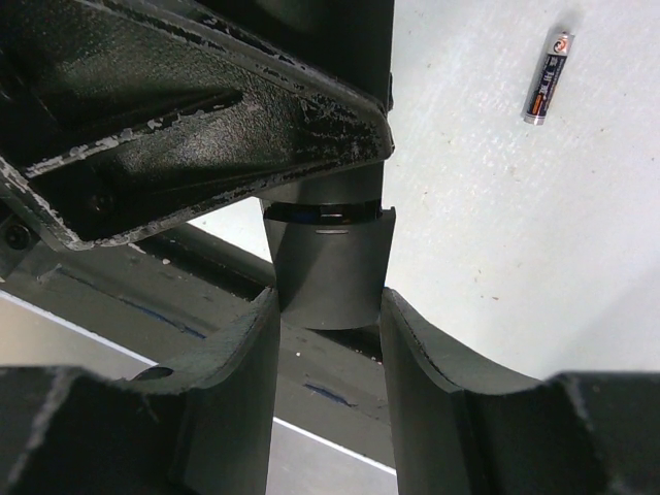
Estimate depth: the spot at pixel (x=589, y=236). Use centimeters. Somewhere near 23.9 cm.
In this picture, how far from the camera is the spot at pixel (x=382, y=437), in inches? About 14.4 in from the camera.
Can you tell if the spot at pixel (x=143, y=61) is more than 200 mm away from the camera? No.
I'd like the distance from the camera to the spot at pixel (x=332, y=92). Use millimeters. Looks like 85 mm.
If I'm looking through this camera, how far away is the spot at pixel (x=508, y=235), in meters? Close to 0.249 m.
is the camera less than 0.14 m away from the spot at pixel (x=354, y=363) No.
